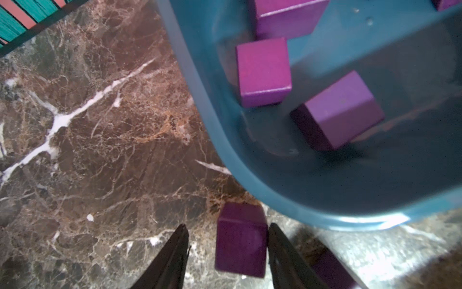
Input: What's the planar correction from the current tool axis to the purple brick near (242, 227)?
Output: 0.3 inches to the right / 0.4 inches up
Input: Work out how far the purple brick near (242, 227) is from the camera's viewpoint.
Output: 3.4 inches
